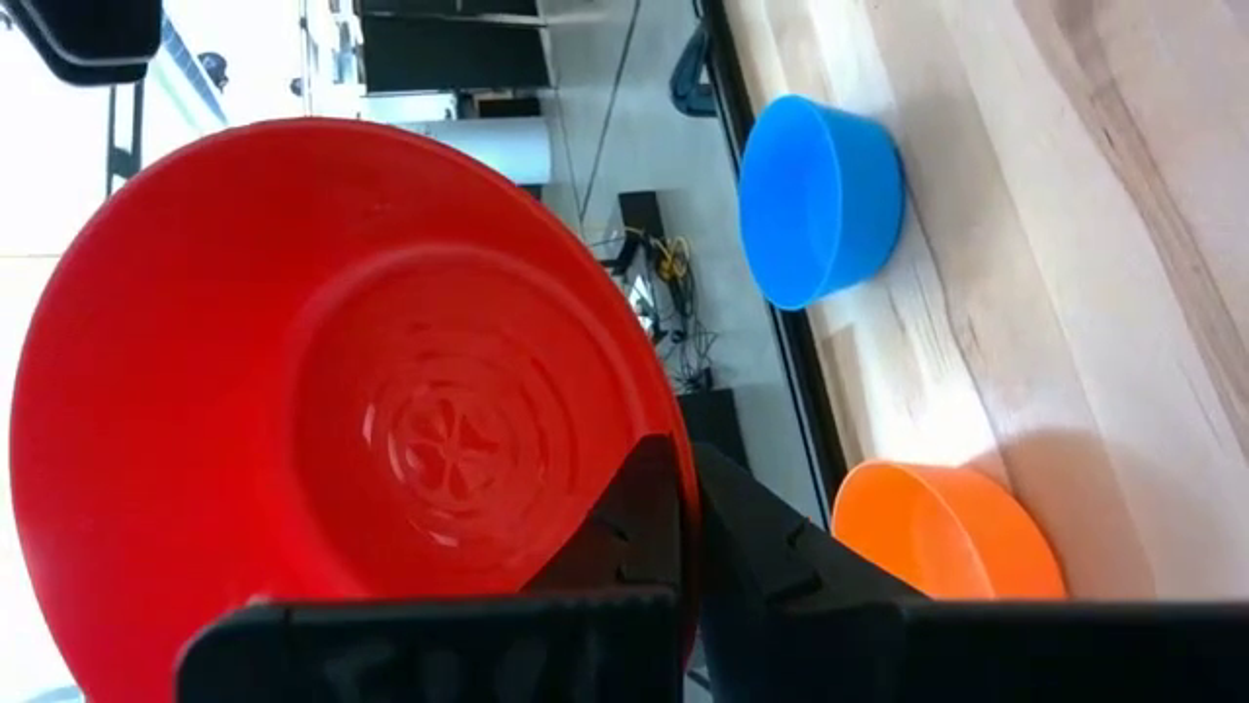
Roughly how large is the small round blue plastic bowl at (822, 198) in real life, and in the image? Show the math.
Actual span ≈ 9.7 cm
Edge pixels: (821, 106), (821, 297)
Span in pixels = 297 − 106 = 191 px
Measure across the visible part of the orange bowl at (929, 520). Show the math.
Actual span ≈ 10.3 cm
Edge pixels: (834, 523), (1046, 542)
Span in pixels = √((1046 − 834)² + (542 − 523)²) = 213 px
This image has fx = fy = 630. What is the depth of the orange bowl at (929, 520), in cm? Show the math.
Depth = focal length × actual span / span in pixels = 630 × 10.3 / 213 = 30.5 cm
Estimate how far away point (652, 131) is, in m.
3.52
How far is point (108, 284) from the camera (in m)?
0.11
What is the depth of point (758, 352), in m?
2.56
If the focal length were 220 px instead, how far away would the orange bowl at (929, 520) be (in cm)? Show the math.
Depth = focal length × actual span / span in pixels = 220 × 10.3 / 213 = 10.6 cm
